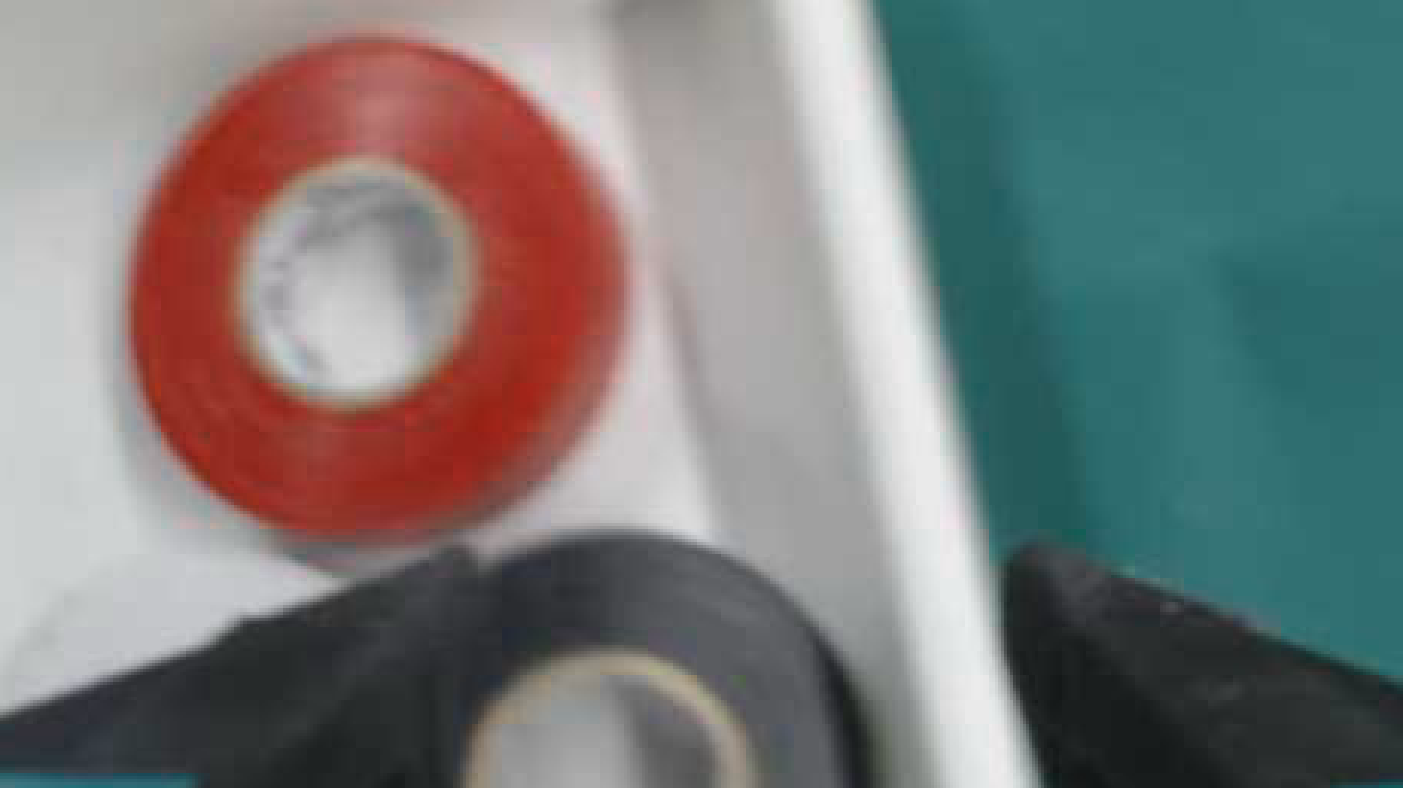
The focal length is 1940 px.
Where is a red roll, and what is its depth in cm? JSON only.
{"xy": [354, 141], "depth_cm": 27.7}
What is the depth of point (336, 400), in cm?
27.3
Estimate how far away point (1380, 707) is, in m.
0.11
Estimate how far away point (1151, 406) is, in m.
0.27
